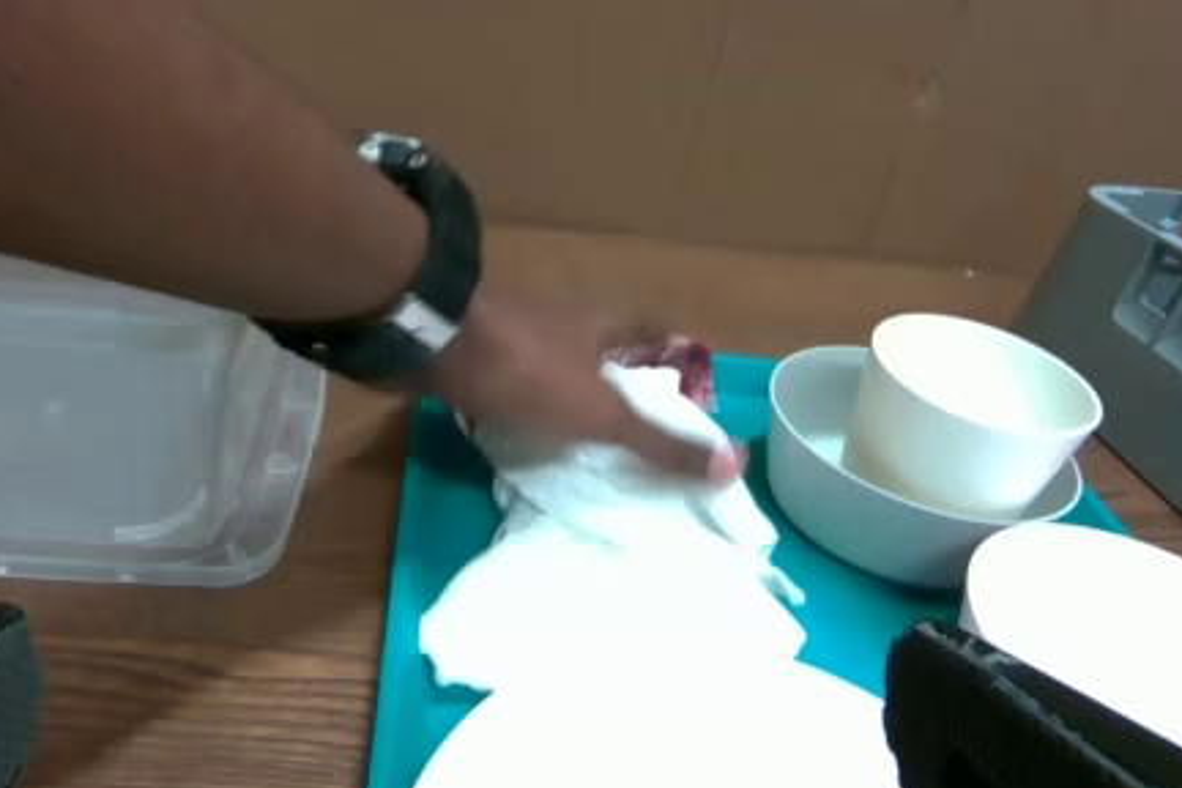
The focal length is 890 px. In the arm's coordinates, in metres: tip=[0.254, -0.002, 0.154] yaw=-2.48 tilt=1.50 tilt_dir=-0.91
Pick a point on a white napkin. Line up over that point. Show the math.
White napkin: pixel (619, 573)
Where the gripper would land: below the image
Error right in the image ≈ 0.072 m
Error up in the image ≈ 0.164 m
Image right, in the arm's axes = (cos(yaw), sin(yaw)) = (cos(-2.48), sin(-2.48)) = (-0.789, -0.614)
Image up, in the arm's axes = (-sin(yaw), cos(yaw)) = (0.614, -0.789)
Move = error right × image right + error up × image up = 0.072 × (-0.789, -0.614) + 0.164 × (0.614, -0.789) = (0.044, -0.174) m
Goal = tip + move = (0.254, -0.002) + (0.044, -0.174) = (0.298, -0.176) m
Length of the move = √(0.044² + (-0.174)²) = 0.179 m
Lined up already (within 0.02 m)? 0.179 ≥ 0.02, so no
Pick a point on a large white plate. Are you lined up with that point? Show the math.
Large white plate: pixel (712, 748)
Where the gripper would land: below the image
Error right in the image ≈ 0.093 m
Error up in the image ≈ 0.104 m
Image right, in the arm's axes = (cos(yaw), sin(yaw)) = (cos(-2.48), sin(-2.48)) = (-0.789, -0.614)
Image up, in the arm's axes = (-sin(yaw), cos(yaw)) = (0.614, -0.789)
Move = error right × image right + error up × image up = 0.093 × (-0.789, -0.614) + 0.104 × (0.614, -0.789) = (-0.010, -0.139) m
Goal = tip + move = (0.254, -0.002) + (-0.010, -0.139) = (0.244, -0.141) m
Length of the move = √((-0.010)² + (-0.139)²) = 0.139 m
Lined up (within 0.02 m)? 0.139 ≥ 0.02, so no
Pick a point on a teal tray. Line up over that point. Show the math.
Teal tray: pixel (857, 611)
Where the gripper would land: below the image
Error right in the image ≈ 0.165 m
Error up in the image ≈ 0.168 m
Image right, in the arm's axes = (cos(yaw), sin(yaw)) = (cos(-2.48), sin(-2.48)) = (-0.789, -0.614)
Image up, in the arm's axes = (-sin(yaw), cos(yaw)) = (0.614, -0.789)
Move = error right × image right + error up × image up = 0.165 × (-0.789, -0.614) + 0.168 × (0.614, -0.789) = (-0.027, -0.234) m
Goal = tip + move = (0.254, -0.002) + (-0.027, -0.234) = (0.227, -0.236) m
Length of the move = √((-0.027)² + (-0.234)²) = 0.236 m
Lined up already (within 0.02 m)? 0.236 ≥ 0.02, so no
